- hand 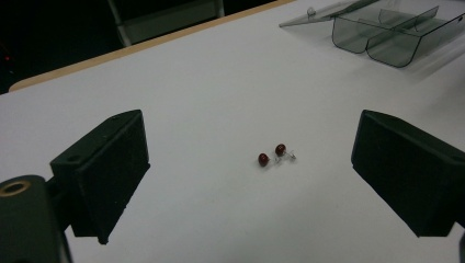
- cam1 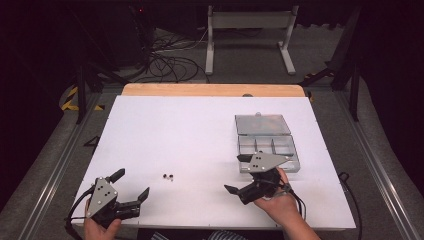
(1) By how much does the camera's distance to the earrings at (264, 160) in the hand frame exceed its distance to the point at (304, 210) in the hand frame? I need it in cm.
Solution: approximately 3.2cm
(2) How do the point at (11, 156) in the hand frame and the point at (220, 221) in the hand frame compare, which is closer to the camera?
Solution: the point at (220, 221) in the hand frame
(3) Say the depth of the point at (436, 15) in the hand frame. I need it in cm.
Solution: approximately 43.7cm
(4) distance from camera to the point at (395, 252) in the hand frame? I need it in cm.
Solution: approximately 15.2cm
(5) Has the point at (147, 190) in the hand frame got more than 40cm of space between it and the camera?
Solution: no
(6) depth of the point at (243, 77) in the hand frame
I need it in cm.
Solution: approximately 34.5cm
